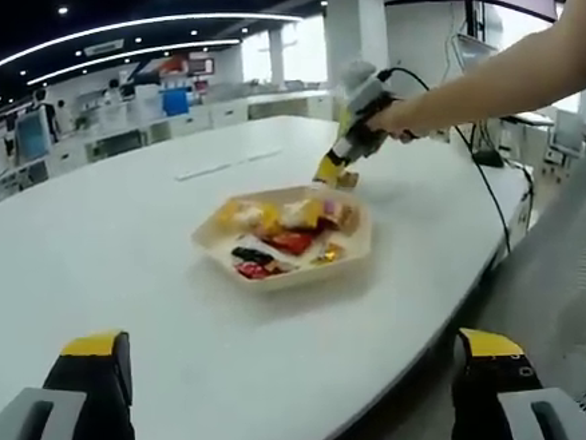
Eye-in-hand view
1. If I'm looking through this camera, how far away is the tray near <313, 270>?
Roughly 26.3 centimetres.
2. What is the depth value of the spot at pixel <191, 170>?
Roughly 65.3 centimetres.
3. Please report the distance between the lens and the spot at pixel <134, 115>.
Roughly 210.5 centimetres.
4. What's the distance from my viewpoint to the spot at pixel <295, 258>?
Roughly 30.8 centimetres.
